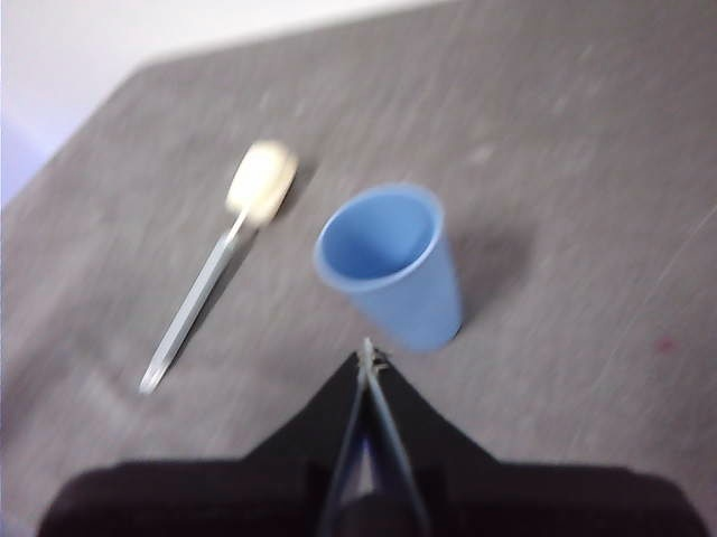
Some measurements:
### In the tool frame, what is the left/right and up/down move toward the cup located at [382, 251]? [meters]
You'd move 0.012 meters right and 0.052 meters down.

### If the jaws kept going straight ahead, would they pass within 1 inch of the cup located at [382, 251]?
no

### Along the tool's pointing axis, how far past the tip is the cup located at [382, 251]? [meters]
The cup located at [382, 251]: 0.239 meters.

